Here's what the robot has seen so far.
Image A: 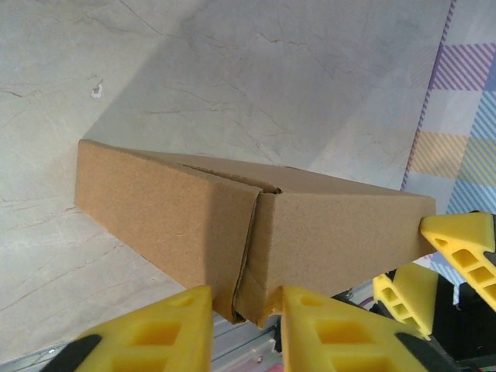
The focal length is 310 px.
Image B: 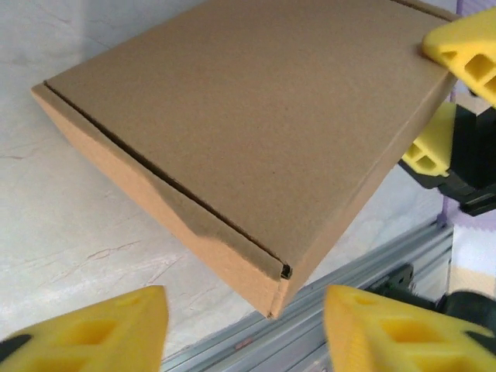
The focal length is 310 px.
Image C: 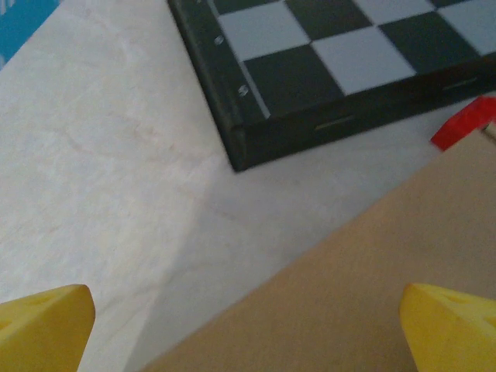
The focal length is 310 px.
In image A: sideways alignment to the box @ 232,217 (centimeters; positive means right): -0.4
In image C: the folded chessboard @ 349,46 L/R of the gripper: right
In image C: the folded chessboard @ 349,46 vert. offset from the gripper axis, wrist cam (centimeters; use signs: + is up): 6.9
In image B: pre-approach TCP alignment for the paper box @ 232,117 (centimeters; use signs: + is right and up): -0.5, 4.4
